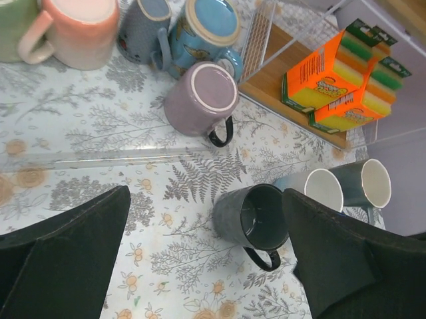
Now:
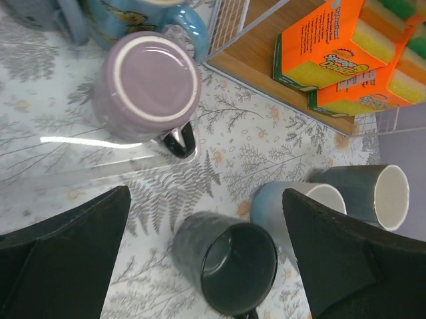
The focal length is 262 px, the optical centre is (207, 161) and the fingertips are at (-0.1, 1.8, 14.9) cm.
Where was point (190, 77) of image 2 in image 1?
[232, 87]
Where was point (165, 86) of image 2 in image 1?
[218, 92]
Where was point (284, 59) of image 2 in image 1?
[289, 88]
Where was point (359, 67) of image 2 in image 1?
[341, 90]
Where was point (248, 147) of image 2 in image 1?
[266, 149]
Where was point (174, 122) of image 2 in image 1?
[222, 113]
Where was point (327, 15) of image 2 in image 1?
[316, 58]
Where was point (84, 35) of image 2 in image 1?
[168, 65]
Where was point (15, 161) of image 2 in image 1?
[117, 139]
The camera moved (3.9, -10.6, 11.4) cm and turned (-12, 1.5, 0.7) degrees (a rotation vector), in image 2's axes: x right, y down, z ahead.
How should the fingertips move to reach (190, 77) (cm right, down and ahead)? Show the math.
Match in image 1: (232, 87)
Lens distortion: small
Without the rotation = (232, 87) rotated by (12, -1.5, -0.7) degrees = (226, 23)
Disparity in y = 23 - 77 = -54 px
Pixels from centre = 23 - 161 = -138 px
Depth = (focal length * move down - pixels from centre * move ahead) / disparity = (262 * (-10.6) - (-138) * 11.4) / (-54) = (-2777.2 - (-1573.2)) / (-54) = -1204 / (-54) = 22.3 cm
Right of the camera = (x - centre x) * depth / focal length = (190 - 207) * 22.3 / 262 = -1.4 cm
Down from the camera = (y - centre y) * depth / focal length = (77 - 161) * 22.3 / 262 = -7.1 cm
Offset = (right, down, depth) - fingertips = (-1.4, -7.1, 22.3) - (-0.1, 1.8, 14.9) = (-1.3, -8.9, 7.4) cm
Is that point where the fingertips would close? no
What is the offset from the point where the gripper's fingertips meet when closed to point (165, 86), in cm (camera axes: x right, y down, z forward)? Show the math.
Match in image 1: (218, 92)
Lens distortion: small
Without the rotation = (218, 92) rotated by (12, -1.5, -0.7) degrees = (210, 29)
Disparity in y = 29 - 86 = -57 px
Pixels from centre = 29 - 161 = -132 px
Depth = (focal length * move down - pixels from centre * move ahead) / disparity = (262 * (-10.6) - (-132) * 11.4) / (-57) = (-2777.2 - (-1504.8)) / (-57) = -1272.4 / (-57) = 22.3 cm
Right of the camera = (x - centre x) * depth / focal length = (165 - 207) * 22.3 / 262 = -3.6 cm
Down from the camera = (y - centre y) * depth / focal length = (86 - 161) * 22.3 / 262 = -6.4 cm
Offset = (right, down, depth) - fingertips = (-3.6, -6.4, 22.3) - (-0.1, 1.8, 14.9) = (-3.5, -8.2, 7.4) cm
Is that point where the fingertips would close? no
